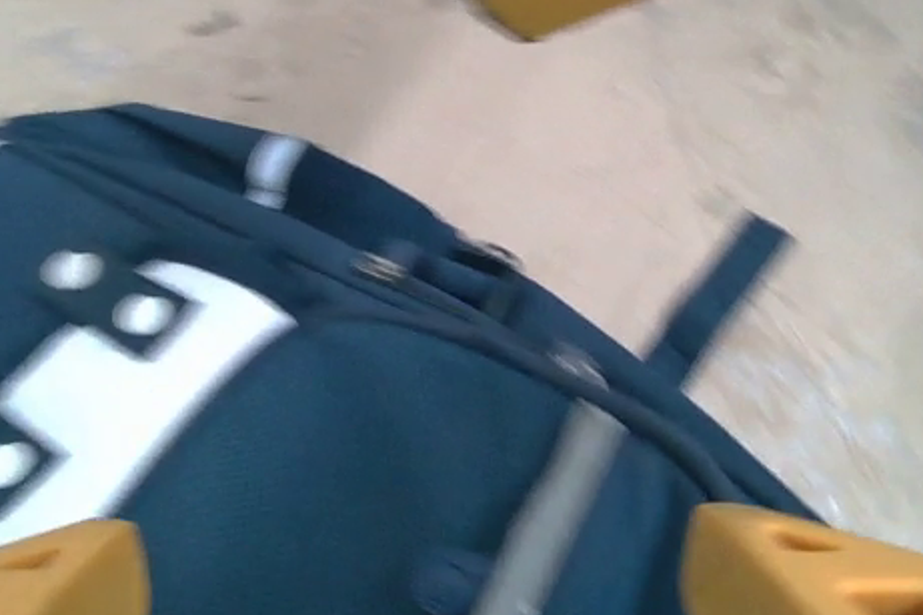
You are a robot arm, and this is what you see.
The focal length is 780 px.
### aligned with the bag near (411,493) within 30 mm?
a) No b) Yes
a

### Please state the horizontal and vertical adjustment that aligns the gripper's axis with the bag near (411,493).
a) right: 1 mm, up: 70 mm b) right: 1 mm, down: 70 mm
b

